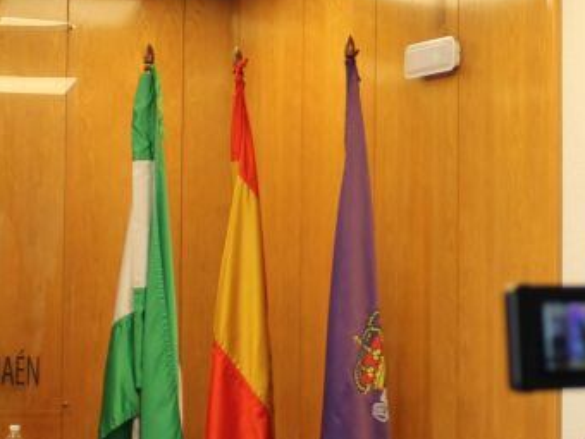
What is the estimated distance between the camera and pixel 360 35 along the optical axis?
5.79 metres

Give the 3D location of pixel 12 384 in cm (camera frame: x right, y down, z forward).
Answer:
(-107, 64, 609)

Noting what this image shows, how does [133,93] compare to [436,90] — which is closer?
[436,90]

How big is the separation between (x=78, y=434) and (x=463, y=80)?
2136 millimetres

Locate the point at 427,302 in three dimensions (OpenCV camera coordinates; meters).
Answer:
(0.47, 0.29, 5.38)

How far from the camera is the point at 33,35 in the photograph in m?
6.27

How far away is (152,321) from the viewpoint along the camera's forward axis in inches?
206

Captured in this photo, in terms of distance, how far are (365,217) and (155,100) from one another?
80 centimetres

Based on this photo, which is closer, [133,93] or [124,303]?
[124,303]

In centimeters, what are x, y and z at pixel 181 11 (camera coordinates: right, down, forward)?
(-44, -84, 649)

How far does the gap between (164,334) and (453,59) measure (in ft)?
4.39

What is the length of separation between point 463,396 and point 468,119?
93 cm

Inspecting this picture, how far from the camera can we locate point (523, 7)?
16.5ft

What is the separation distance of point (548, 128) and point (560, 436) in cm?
97

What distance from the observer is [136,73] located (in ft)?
21.1

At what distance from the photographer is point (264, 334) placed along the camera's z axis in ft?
17.8

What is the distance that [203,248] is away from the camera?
6494 mm

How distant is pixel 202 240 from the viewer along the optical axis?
649 centimetres

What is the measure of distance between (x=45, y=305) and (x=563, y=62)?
237cm

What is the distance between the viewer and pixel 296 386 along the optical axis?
20.0 feet
